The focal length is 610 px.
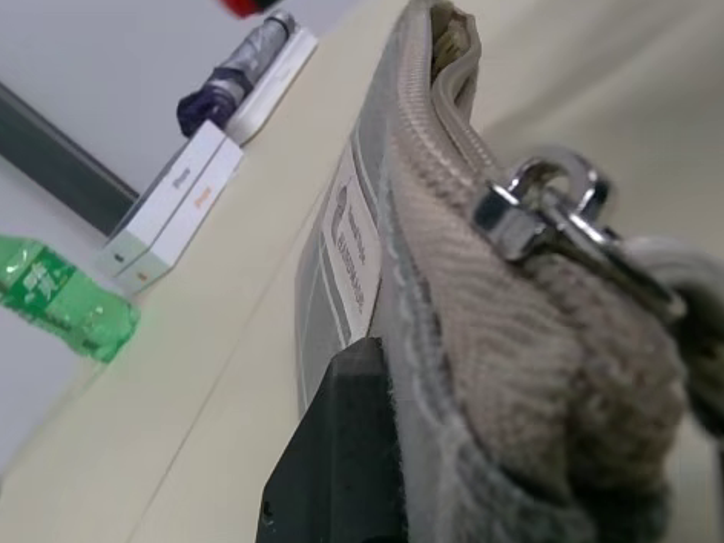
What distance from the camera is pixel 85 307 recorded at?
0.463m

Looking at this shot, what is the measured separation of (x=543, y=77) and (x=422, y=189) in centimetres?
19.0

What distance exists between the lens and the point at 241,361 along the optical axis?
29.0 centimetres

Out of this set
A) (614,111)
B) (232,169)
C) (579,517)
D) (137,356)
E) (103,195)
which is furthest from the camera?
(103,195)

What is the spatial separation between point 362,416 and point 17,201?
2.980 ft

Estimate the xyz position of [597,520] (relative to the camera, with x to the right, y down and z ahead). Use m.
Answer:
(0.021, 0.023, 0.054)

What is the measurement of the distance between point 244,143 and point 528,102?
458 millimetres

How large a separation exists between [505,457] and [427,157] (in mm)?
38

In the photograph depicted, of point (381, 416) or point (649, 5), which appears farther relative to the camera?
point (649, 5)

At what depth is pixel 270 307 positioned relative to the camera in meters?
0.307

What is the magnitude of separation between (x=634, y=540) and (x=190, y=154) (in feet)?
1.878

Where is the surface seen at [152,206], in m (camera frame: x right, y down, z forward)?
(-0.186, -0.058, 0.534)

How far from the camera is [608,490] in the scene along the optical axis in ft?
0.181

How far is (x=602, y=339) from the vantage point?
0.057m

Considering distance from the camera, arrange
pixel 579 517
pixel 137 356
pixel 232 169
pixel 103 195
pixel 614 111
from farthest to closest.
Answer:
pixel 103 195 → pixel 232 169 → pixel 137 356 → pixel 614 111 → pixel 579 517

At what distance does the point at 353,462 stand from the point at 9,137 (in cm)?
90.6

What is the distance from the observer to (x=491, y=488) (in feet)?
0.179

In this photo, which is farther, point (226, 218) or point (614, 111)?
point (226, 218)

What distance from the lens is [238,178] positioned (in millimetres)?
569

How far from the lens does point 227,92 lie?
64.1 centimetres

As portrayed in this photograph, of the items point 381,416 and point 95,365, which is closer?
point 381,416

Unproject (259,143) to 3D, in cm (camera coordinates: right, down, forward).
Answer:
(-10.1, -12.6, 60.3)

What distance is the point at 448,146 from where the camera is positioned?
0.077 metres
